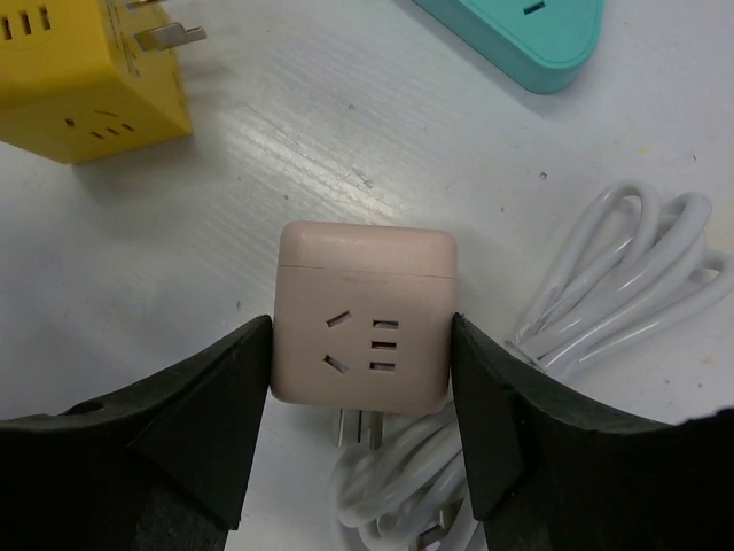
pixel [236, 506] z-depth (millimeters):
114
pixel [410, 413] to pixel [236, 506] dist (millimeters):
55
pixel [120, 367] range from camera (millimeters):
197
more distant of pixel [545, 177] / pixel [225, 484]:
pixel [545, 177]
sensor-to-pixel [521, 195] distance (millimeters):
193
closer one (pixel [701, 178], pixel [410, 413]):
pixel [410, 413]
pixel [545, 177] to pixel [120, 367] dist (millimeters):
203
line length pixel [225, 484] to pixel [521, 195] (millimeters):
155
